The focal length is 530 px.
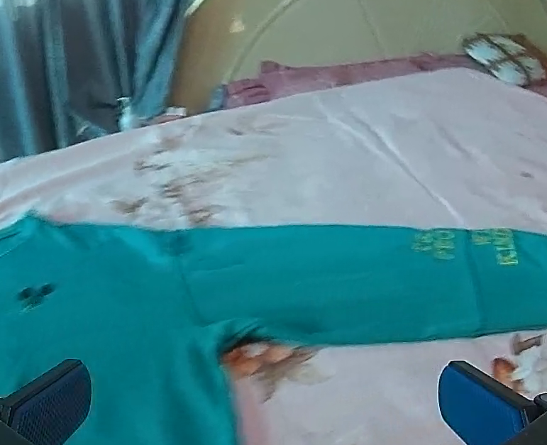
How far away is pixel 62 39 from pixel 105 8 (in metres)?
0.181

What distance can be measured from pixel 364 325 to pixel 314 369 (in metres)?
0.060

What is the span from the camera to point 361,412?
1.106ft

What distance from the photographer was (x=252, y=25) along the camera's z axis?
72.18 inches

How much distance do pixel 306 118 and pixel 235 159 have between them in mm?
170

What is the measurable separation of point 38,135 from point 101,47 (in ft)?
1.238

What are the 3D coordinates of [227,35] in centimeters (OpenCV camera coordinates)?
(-16.5, -67.5, 182.2)

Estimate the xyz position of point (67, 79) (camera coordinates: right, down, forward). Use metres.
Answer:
(-0.702, -0.490, 1.665)

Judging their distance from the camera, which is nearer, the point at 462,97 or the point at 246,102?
the point at 462,97

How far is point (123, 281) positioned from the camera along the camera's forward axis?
19.17 inches

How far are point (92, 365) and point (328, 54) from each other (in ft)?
5.887

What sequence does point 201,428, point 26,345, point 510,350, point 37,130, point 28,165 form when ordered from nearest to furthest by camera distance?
point 201,428, point 510,350, point 26,345, point 28,165, point 37,130

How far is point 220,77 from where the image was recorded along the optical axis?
1.890 m

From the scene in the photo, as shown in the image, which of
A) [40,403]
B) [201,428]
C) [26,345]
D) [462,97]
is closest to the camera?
[40,403]

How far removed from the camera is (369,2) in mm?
1922

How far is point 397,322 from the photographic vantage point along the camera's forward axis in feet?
1.341

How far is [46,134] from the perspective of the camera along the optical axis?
1725 mm

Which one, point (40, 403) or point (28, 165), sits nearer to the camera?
point (40, 403)

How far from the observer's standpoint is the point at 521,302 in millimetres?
407

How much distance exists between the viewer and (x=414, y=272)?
0.463m

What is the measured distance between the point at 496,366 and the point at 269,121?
0.560 meters

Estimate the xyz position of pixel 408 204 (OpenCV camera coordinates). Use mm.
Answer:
(150, -21, 576)

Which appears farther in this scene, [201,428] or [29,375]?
[29,375]
